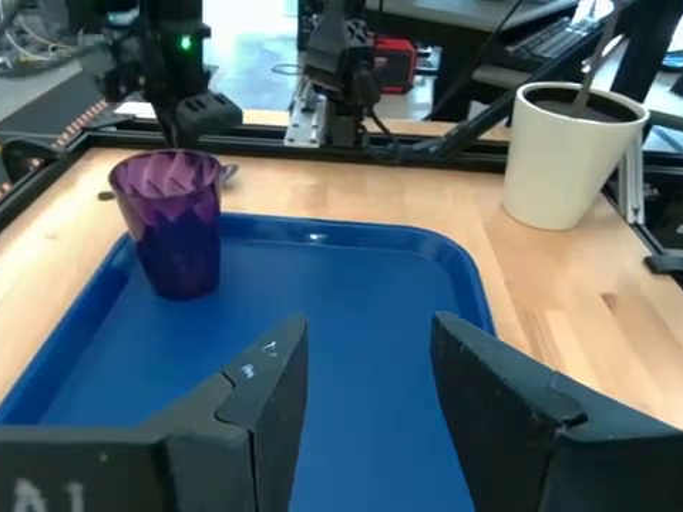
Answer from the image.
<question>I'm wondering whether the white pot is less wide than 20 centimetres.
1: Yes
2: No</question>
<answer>1</answer>
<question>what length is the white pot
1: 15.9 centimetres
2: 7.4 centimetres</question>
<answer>1</answer>
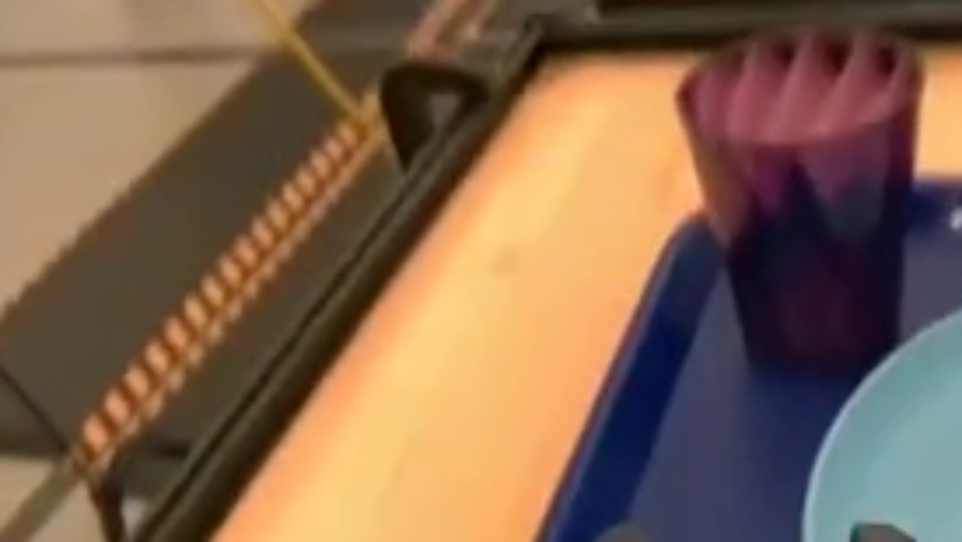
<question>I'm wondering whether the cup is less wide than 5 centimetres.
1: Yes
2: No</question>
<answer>2</answer>
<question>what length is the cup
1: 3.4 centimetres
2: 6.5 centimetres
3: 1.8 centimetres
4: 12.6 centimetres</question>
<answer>4</answer>
